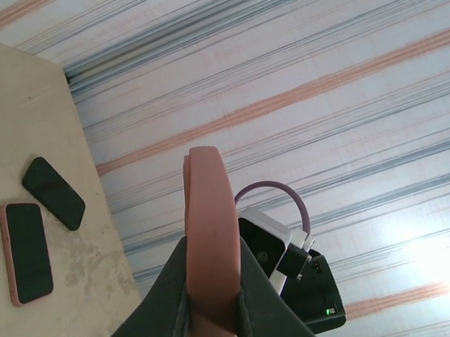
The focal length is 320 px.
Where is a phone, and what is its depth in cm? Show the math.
Position in the image: (29, 274)
Edges: (18, 203), (33, 300)
Size in pixels = √((33 − 18)² + (300 − 203)²) = 98 px
Actual size ≈ 14.5 cm
Depth = focal length × actual size / size in pixels = 320 × 14.5 / 98 = 47.3 cm
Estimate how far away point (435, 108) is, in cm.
70.6
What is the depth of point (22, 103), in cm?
59.7
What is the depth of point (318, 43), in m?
0.75
